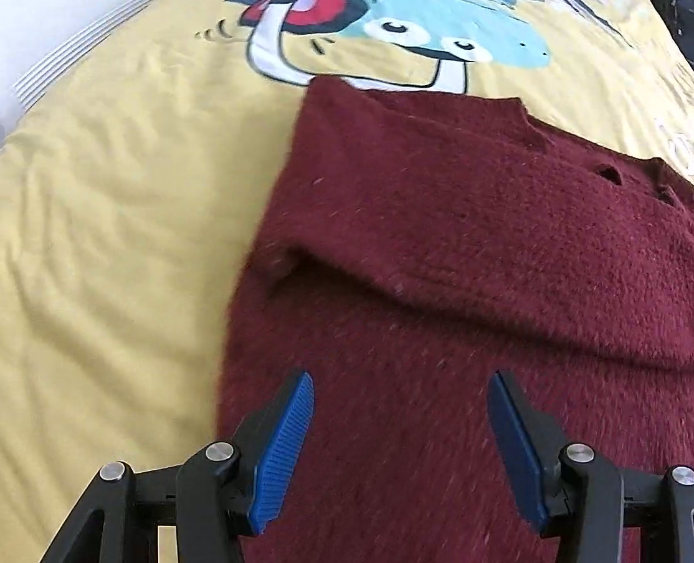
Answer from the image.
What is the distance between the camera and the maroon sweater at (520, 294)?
193 mm

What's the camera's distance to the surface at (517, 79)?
365 mm

